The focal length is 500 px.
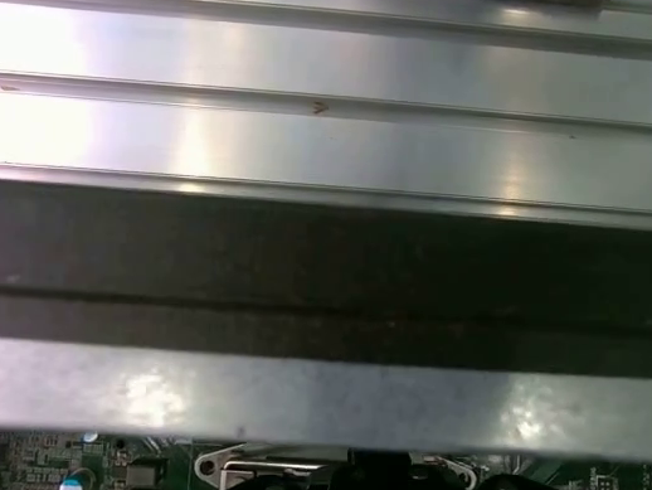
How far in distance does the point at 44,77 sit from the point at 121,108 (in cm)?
3.6

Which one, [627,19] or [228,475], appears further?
[627,19]

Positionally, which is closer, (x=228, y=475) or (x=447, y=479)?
(x=447, y=479)

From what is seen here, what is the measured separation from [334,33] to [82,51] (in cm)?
11.0

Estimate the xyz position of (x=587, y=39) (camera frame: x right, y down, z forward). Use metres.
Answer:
(0.120, -0.094, 0.223)

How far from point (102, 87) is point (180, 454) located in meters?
0.155

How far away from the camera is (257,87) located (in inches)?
8.69

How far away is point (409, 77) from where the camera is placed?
22.2cm

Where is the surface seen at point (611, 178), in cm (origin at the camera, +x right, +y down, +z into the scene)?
(12.8, -3.0, 21.8)

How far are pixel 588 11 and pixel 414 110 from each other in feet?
0.307

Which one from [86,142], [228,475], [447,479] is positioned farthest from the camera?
[86,142]

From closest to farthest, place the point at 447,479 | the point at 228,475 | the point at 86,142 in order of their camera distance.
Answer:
the point at 447,479 < the point at 228,475 < the point at 86,142

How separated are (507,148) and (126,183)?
167 millimetres

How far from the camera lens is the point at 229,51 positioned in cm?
22.2

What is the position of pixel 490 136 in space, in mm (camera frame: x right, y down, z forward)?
(74, -48, 221)

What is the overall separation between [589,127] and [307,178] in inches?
5.12

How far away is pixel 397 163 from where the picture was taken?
219mm

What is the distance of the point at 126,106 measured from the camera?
0.718ft

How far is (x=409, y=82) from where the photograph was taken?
0.222 metres

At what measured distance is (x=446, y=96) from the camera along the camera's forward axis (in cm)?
22.1

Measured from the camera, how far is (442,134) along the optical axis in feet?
0.725

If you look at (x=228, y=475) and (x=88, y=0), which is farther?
(x=88, y=0)

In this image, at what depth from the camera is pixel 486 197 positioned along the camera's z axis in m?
0.217
